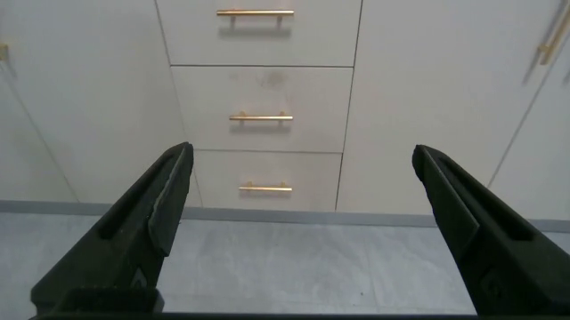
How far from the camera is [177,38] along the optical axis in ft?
2.036

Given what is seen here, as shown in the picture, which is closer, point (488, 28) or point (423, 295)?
point (488, 28)

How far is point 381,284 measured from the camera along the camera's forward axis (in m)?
0.821

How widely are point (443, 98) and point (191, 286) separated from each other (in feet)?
2.725

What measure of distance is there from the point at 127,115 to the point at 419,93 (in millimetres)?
732

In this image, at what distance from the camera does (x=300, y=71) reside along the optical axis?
65.8cm

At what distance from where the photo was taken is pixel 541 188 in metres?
0.874

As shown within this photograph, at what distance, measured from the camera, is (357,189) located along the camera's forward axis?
878mm

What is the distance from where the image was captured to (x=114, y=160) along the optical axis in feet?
2.819

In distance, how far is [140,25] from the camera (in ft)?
1.996

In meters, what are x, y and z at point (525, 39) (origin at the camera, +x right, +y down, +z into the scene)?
(0.511, -0.253, 0.609)

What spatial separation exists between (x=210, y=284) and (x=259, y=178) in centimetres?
33.3

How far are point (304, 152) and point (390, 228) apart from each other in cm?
38.7

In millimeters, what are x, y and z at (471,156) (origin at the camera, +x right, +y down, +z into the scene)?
(522, -6, 804)

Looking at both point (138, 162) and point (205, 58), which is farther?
point (138, 162)

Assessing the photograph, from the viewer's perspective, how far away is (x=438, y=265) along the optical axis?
2.761 ft

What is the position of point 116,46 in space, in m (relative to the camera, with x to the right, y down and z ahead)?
(-0.372, -0.250, 0.641)

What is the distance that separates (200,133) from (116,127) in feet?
0.766

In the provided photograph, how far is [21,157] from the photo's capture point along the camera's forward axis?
0.878 m

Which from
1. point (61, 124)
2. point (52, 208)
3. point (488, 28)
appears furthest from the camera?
point (52, 208)

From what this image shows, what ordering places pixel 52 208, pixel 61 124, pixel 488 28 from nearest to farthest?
pixel 488 28 < pixel 61 124 < pixel 52 208

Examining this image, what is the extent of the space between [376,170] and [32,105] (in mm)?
943
